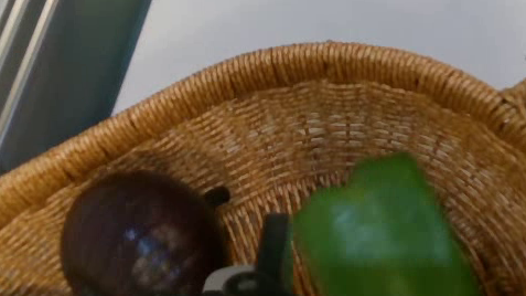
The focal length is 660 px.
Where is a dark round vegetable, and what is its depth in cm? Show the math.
Pixel: (140, 240)
Edge pixels: (61, 271), (213, 211)
Size in pixels = √((213 - 61)² + (271 - 211)²) = 163 px
Real size ≈ 7.1 cm
Depth = focal length × real size / size in pixels = 660 × 7.1 / 163 = 28.7 cm
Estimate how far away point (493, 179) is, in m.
0.305
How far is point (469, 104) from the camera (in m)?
0.278
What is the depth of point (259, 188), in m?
0.352
